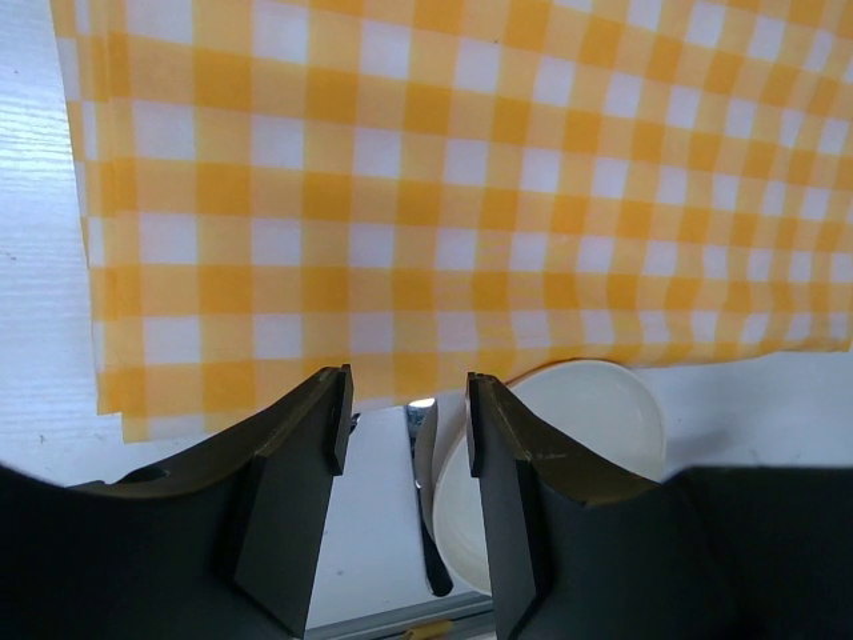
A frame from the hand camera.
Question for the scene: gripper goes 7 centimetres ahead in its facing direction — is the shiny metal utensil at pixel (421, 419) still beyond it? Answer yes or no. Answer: yes
